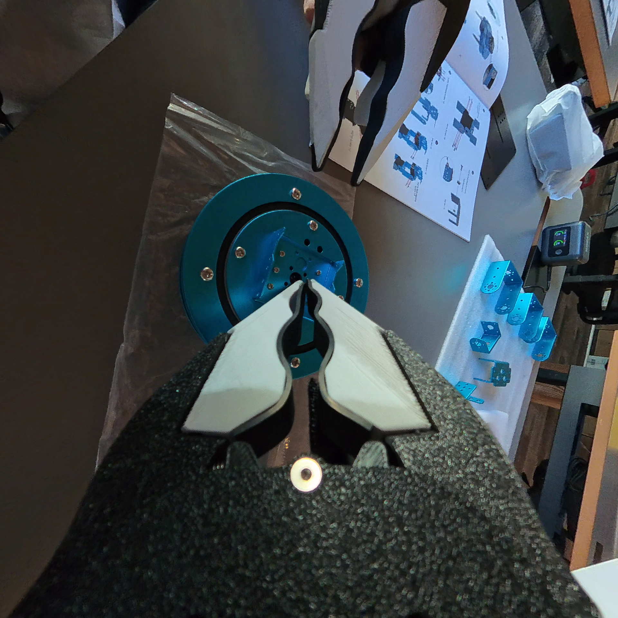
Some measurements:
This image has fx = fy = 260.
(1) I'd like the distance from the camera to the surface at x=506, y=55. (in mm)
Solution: The surface at x=506, y=55 sits about 386 millimetres away.
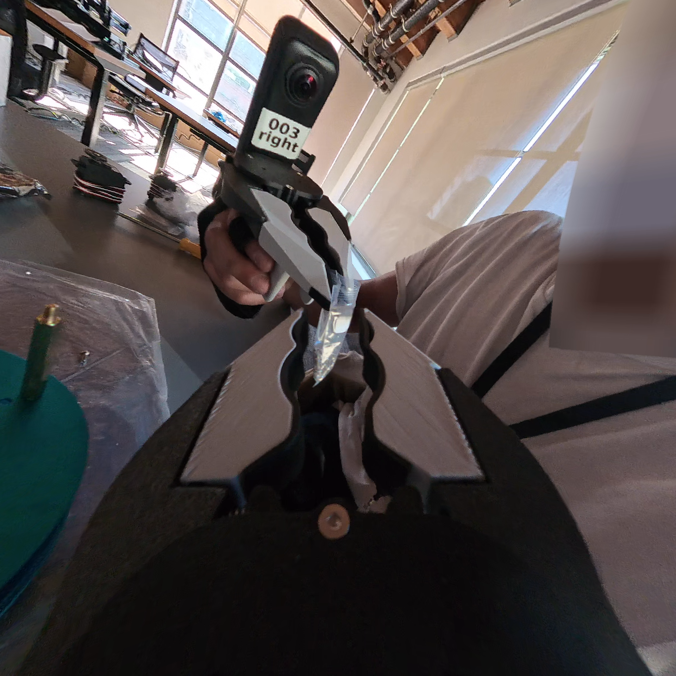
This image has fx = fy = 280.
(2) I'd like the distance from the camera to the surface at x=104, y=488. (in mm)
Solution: The surface at x=104, y=488 sits about 141 millimetres away.
